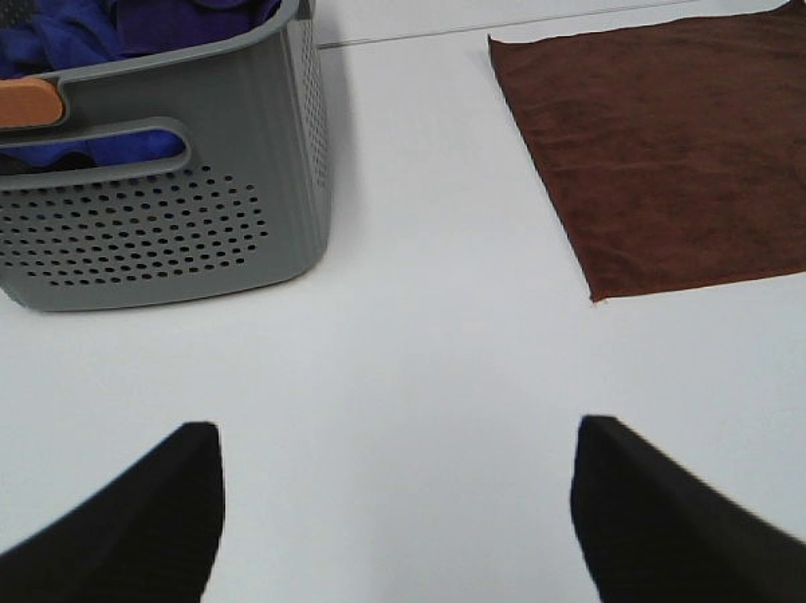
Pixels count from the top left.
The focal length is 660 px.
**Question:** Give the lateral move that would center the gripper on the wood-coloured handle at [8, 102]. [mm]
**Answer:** left: 184

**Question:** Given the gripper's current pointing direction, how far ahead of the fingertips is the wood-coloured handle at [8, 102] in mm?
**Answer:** 237

